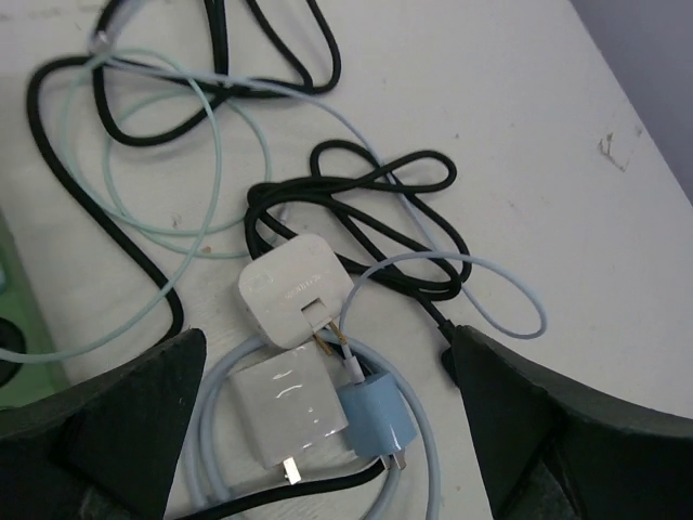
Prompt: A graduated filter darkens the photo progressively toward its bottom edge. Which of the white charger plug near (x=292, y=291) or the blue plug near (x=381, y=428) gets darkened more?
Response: The blue plug

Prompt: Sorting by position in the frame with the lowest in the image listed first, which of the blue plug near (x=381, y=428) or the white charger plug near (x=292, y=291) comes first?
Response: The blue plug

